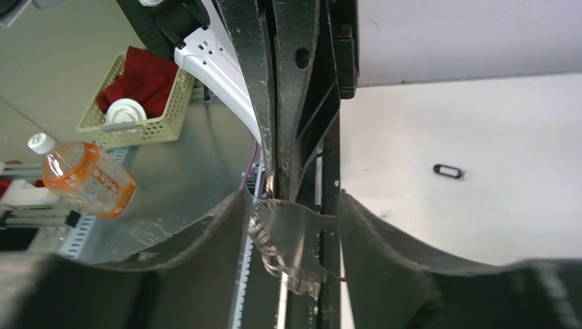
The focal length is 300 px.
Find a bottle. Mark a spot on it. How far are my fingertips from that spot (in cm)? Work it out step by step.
Where the fingertips would meet: pixel (290, 198), depth ≈ 14.9 cm
Bottle: pixel (86, 177), depth ≈ 50.3 cm
Ahead = object depth - fingertip depth = 50.3 - 14.9 = 35.4 cm
Right of the fingertips ≈ -35.4 cm
Down from the fingertips ≈ 0.6 cm
Total distance = √(ahead² + right² + down²) = √(35.4² + (-35.4)² + 0.6²) = 50.1 cm
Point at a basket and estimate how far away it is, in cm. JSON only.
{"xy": [156, 129], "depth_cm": 65.9}
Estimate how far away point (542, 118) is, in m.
0.569
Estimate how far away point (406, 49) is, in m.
0.669
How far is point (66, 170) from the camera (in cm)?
48.6
